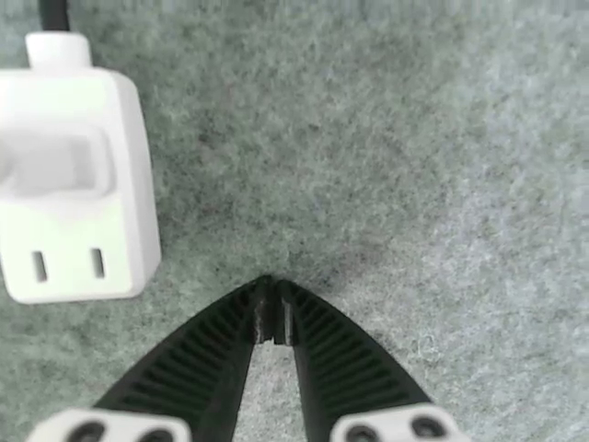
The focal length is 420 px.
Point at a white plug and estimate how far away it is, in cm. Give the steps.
Location: (80, 237)
Edges: (66, 32), (83, 300)
Span in pixels = sqrt((83 - 66)^2 + (300 - 32)^2) = 269 px
True span ≈ 6.5 cm
Distance from the camera = focal length * true span / span in pixels = 420 * 6.5 / 269 = 10.1 cm
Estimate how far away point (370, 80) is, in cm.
12.5
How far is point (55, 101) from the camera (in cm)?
9.3
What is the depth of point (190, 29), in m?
0.116
